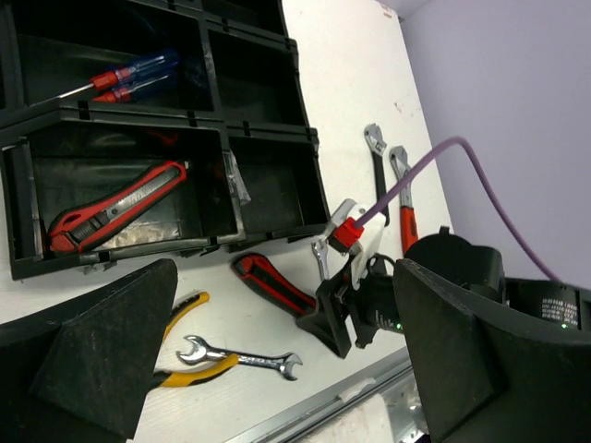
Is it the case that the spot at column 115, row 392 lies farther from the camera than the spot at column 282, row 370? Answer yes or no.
No.
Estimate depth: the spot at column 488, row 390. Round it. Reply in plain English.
Looking through the camera, the spot at column 488, row 390 is about 8 centimeters away.
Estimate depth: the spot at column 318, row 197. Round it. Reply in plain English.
Measured from the camera, the spot at column 318, row 197 is 48 centimeters away.
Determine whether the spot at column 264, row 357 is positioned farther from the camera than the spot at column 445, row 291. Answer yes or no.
Yes.
